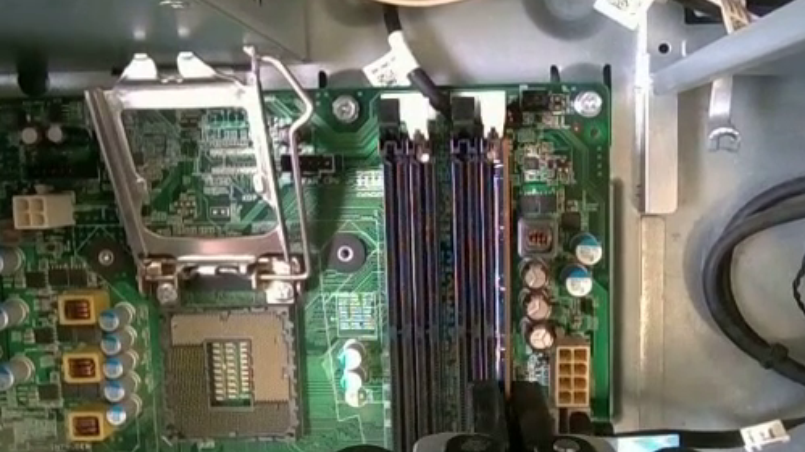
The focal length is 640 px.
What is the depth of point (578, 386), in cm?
18.9
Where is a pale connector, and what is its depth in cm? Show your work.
Pixel: (570, 375)
Edges: (572, 344), (572, 409)
Size in the image = 409 − 344 = 65 px
Real size ≈ 1.9 cm
Distance = focal length × real size ÷ size in the image = 640 × 1.9 ÷ 65 = 18.7 cm
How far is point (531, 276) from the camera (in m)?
0.18
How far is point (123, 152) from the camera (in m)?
0.18
